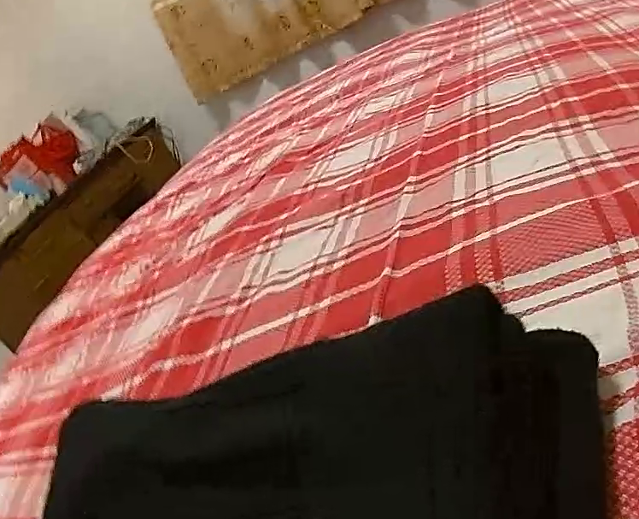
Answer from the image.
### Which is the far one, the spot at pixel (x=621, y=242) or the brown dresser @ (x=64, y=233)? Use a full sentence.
Measured from the camera, the farther of the spot at pixel (x=621, y=242) and the brown dresser @ (x=64, y=233) is the brown dresser @ (x=64, y=233).

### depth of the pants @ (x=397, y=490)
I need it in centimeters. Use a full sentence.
Measured from the camera, the pants @ (x=397, y=490) is 11 cm away.

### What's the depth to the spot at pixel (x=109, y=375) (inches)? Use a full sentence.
In this image, the depth of the spot at pixel (x=109, y=375) is roughly 16 in.

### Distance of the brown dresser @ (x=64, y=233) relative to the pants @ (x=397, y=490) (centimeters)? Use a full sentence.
The Euclidean distance from the pants @ (x=397, y=490) to the brown dresser @ (x=64, y=233) measures 218 cm.

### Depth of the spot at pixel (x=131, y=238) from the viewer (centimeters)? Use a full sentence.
The z-distance from the camera to the spot at pixel (x=131, y=238) is 80 cm.

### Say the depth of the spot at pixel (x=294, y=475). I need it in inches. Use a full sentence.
The spot at pixel (x=294, y=475) sits 6 in from the camera.

